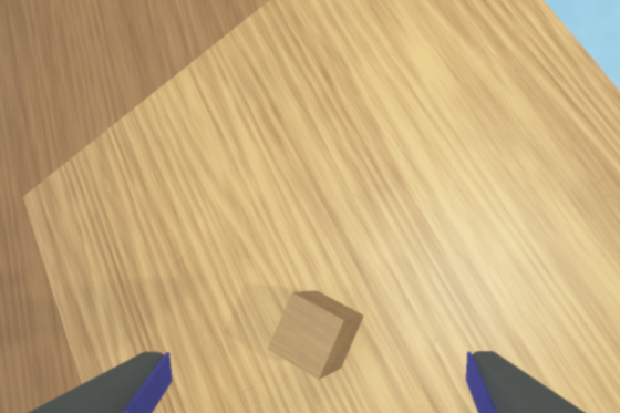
Q: Report the depth value at the cube @ (316, 332). Spell it out.
A: Two hundred fifty-three millimetres
Q: Measure the sideways offset of the cube @ (316, 332) from the jaws. Spell it out.
A: Eleven millimetres to the left
Q: How far away from the fingertips is the surface at (173, 312)? Spell it out.
A: Two hundred twenty-nine millimetres
Q: Distance from the jaw tips to the surface at (192, 60) along the approach axis? Spell it out.
A: Two hundred fifty-one millimetres
Q: With depth held fixed, what translation aligns the gripper with the surface at (221, 154)? Spell it out.
A: Eighty-two millimetres to the left / twenty-nine millimetres up
Q: How far forward, along the gripper's axis, is the surface at (221, 154) from the tips of the jaws? Spell it out.
A: Two hundred fourteen millimetres
